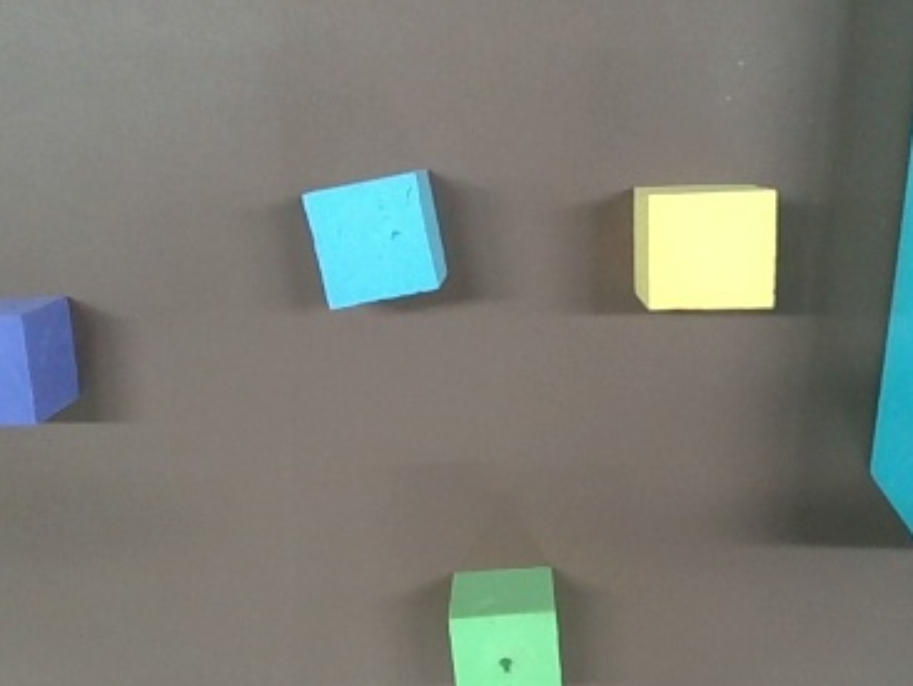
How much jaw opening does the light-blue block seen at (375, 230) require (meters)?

0.062 m.

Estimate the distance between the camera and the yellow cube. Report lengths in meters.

0.481 m.

